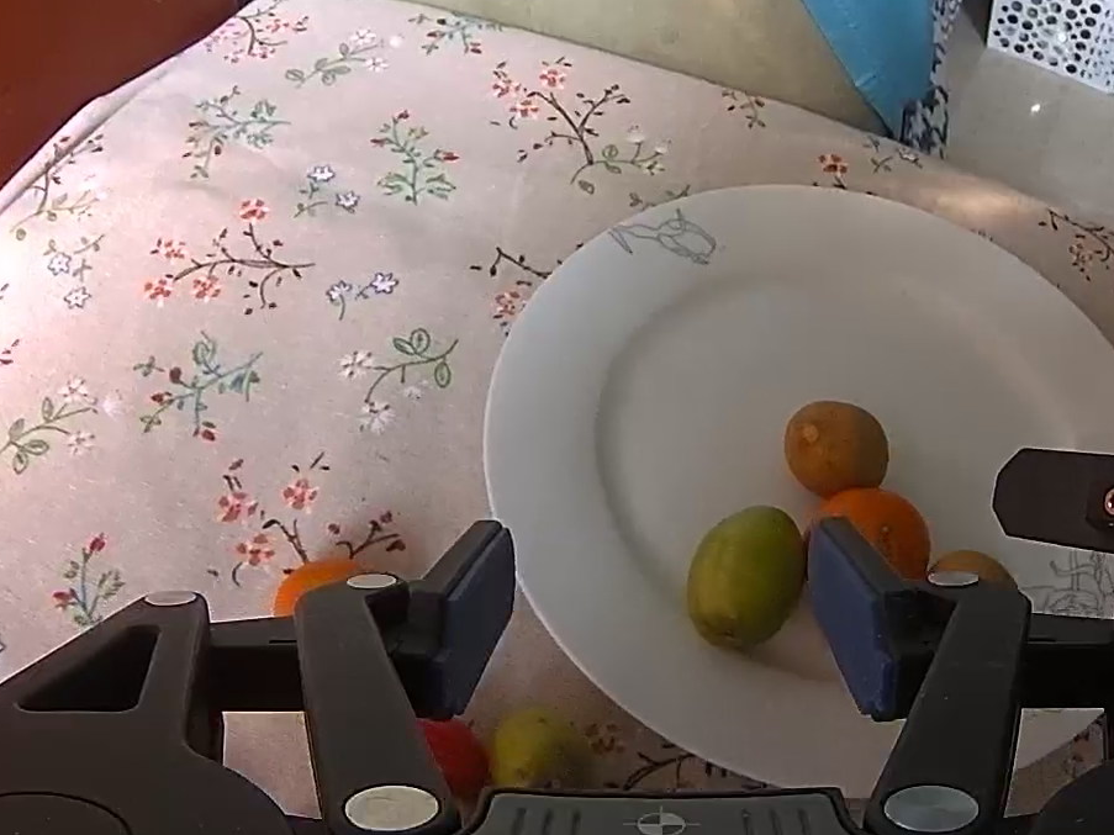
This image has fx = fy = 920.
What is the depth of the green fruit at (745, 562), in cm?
22.3
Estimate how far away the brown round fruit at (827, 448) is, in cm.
25.3
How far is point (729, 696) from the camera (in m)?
0.204
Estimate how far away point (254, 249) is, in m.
0.297
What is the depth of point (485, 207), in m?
0.322
